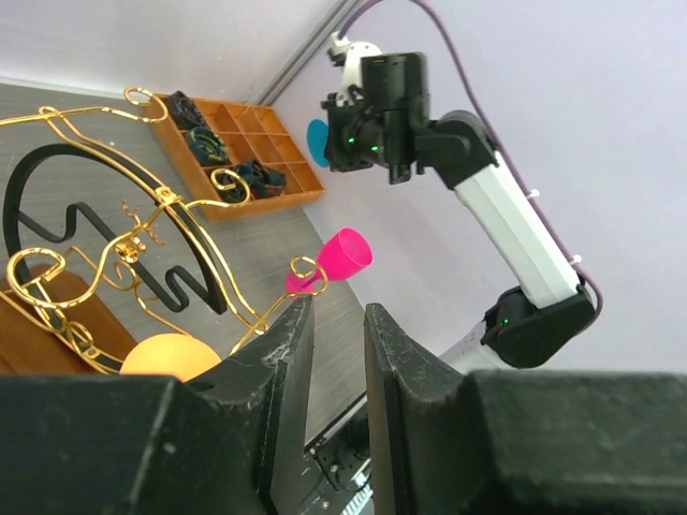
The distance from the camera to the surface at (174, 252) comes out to 68.2 cm.
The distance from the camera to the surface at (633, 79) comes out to 68.7 cm.
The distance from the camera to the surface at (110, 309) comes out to 55.9 cm.
